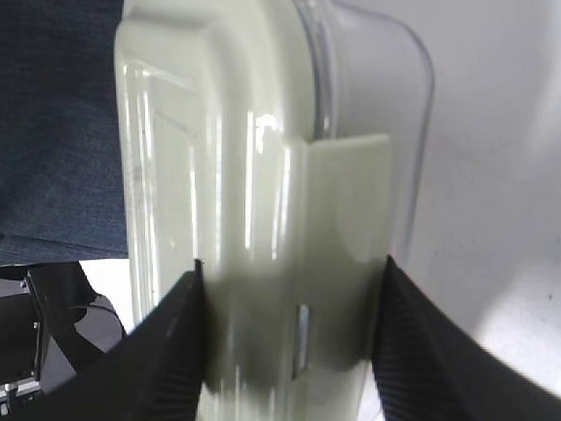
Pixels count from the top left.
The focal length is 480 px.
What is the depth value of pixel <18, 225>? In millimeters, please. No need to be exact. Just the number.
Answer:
247
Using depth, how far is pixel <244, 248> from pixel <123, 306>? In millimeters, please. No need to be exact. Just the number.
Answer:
332
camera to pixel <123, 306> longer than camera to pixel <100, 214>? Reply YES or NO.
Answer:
YES
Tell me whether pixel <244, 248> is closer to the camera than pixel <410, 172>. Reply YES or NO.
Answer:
YES
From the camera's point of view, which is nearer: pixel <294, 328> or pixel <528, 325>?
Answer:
pixel <294, 328>
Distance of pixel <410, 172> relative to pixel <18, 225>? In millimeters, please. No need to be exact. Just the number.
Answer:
202
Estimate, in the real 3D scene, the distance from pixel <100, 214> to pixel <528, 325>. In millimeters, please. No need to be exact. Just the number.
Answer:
205
